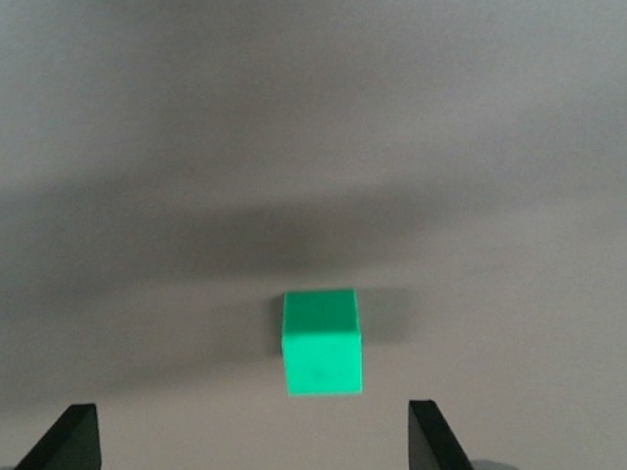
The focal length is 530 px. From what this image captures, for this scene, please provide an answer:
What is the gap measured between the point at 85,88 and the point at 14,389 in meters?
0.191

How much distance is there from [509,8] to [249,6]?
0.096 meters

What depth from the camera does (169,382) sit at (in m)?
0.292

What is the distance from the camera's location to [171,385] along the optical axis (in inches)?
11.55

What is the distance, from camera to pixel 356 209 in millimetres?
236

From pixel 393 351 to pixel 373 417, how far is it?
0.167 feet

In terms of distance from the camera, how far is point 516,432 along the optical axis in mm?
310

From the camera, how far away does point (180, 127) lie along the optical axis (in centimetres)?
21.7

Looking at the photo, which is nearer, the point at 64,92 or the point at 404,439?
the point at 64,92

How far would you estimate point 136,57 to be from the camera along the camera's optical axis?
202 mm

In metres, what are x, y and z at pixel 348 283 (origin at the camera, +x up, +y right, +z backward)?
(-0.024, 0.017, -0.257)

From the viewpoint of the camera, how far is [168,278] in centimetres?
25.6

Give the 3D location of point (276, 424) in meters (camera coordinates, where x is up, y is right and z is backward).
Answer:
(-0.111, -0.022, -0.308)

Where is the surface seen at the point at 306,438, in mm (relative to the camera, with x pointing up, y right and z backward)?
(-120, -4, -314)

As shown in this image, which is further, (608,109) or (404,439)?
(404,439)

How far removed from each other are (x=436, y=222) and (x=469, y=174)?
0.087ft

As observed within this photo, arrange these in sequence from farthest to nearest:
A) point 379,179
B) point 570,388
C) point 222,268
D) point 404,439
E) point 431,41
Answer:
point 404,439 > point 570,388 > point 222,268 > point 379,179 > point 431,41

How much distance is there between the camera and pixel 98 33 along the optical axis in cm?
19.7

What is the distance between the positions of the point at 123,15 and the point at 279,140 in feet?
0.253

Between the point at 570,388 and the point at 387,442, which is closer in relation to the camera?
the point at 570,388

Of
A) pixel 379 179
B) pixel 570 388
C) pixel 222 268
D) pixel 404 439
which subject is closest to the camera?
pixel 379 179

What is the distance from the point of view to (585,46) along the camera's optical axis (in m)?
0.200

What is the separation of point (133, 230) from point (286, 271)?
7.5 centimetres
